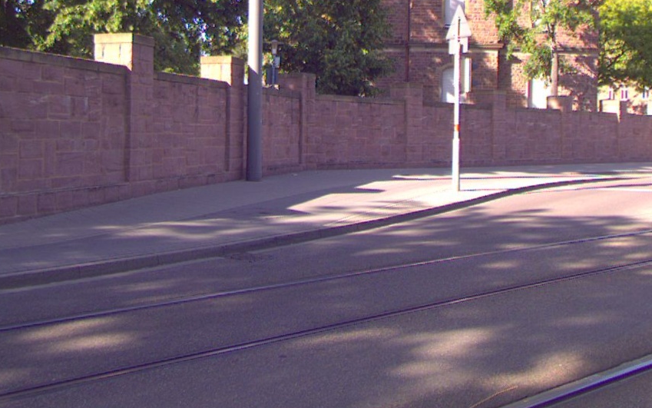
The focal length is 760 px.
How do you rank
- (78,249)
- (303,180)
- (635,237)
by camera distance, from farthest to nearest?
1. (303,180)
2. (635,237)
3. (78,249)

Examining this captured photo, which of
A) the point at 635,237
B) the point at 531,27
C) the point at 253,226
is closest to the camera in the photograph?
the point at 253,226

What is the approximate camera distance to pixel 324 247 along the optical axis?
9309 mm

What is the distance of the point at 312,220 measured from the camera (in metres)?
10.9

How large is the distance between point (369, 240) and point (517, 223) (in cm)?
292

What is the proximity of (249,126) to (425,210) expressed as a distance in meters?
5.02

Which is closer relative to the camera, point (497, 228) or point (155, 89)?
point (497, 228)

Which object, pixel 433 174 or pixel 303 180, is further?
pixel 433 174

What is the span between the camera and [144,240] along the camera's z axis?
28.7ft

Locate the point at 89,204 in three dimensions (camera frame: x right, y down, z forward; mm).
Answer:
(-3583, 14, 11232)

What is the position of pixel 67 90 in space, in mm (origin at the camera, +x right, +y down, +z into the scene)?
(-3914, -1639, 11043)

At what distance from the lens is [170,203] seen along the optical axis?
463 inches

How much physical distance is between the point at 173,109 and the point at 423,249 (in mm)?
6680

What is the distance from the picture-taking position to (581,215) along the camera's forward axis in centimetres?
1317

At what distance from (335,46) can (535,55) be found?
18643 mm

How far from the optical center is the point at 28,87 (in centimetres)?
1022

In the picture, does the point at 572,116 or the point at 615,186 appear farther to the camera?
the point at 572,116

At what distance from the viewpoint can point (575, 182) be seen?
20.4 meters

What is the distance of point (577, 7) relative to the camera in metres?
45.0

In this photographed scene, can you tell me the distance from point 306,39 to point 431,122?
5.19 m

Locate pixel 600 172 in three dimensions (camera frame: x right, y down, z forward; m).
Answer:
(8.52, -0.99, 24.49)

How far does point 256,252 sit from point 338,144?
13.7 m

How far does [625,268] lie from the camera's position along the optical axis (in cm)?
849
